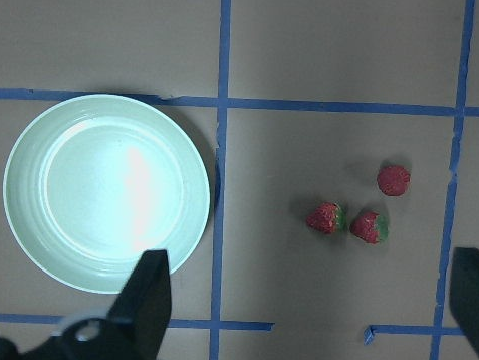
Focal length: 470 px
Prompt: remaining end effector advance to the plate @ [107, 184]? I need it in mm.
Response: 297 mm

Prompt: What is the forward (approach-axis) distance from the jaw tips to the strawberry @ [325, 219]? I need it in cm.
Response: 28.2 cm

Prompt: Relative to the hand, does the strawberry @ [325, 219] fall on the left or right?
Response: Right

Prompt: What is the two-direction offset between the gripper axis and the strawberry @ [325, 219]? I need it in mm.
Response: Right 31 mm, then down 88 mm

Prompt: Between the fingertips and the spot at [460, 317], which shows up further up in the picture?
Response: The fingertips

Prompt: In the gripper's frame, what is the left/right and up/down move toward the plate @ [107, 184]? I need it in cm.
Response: Left 18.4 cm, then down 5.9 cm

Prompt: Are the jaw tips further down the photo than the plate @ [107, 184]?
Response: Yes

